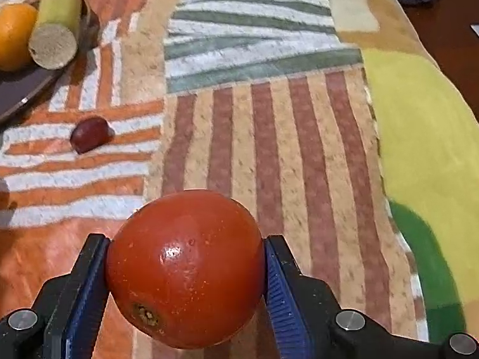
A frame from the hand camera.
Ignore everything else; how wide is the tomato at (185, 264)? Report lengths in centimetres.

4.3

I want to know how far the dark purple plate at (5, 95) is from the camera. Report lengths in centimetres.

31.4

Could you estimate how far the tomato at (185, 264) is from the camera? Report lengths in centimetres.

9.4

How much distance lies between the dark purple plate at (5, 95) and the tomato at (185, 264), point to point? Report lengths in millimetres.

279

